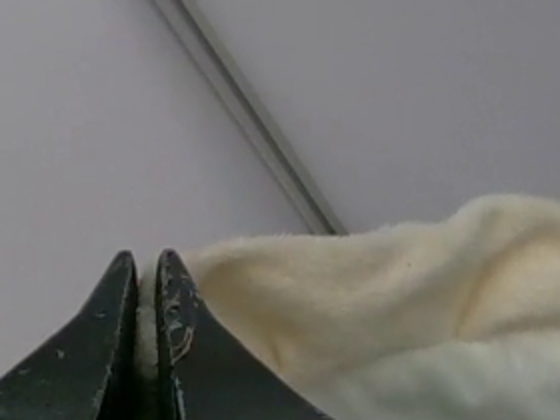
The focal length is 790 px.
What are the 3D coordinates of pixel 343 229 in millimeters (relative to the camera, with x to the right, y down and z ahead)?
(66, 20, 879)

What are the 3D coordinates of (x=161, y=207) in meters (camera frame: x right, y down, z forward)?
(-0.120, -0.003, 0.777)

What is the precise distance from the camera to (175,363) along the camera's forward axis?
0.093m

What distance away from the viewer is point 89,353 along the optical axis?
0.094 meters

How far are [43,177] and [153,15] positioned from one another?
0.178m

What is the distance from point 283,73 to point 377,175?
0.132 m

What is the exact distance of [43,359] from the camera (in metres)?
0.091

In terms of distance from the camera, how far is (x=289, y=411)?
0.080m

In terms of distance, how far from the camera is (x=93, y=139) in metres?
0.705

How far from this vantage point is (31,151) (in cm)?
67.6

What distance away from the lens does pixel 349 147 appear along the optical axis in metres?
0.726

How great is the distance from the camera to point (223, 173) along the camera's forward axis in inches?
31.56

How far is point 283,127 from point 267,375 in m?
0.681

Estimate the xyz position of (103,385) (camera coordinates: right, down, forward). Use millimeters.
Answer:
(-19, 19, 85)

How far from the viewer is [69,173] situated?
2.321 ft
